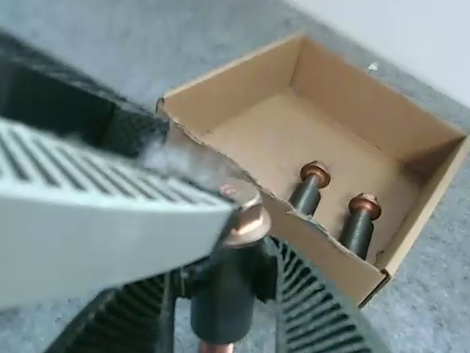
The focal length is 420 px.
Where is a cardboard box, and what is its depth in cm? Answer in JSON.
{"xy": [286, 106], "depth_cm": 34.8}
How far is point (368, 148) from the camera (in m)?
0.337
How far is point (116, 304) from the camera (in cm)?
8.9
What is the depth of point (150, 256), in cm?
7.1
